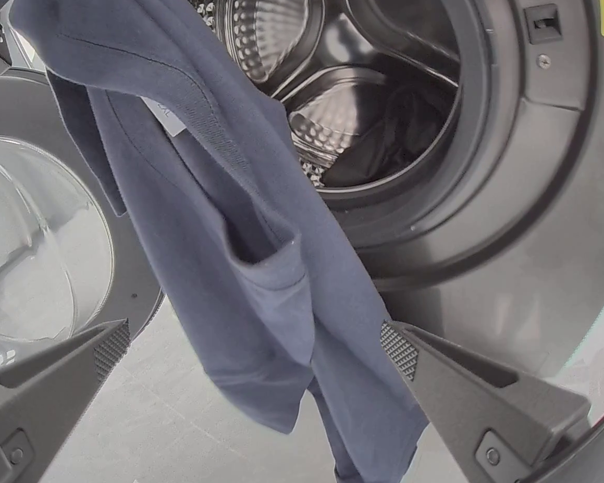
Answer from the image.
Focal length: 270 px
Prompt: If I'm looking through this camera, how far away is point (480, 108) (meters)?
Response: 0.144 m

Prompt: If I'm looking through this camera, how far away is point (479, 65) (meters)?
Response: 0.126 m

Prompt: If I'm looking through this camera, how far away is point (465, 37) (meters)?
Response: 0.118 m

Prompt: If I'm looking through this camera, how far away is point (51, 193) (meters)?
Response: 0.209 m

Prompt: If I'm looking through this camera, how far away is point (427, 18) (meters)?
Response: 0.304 m

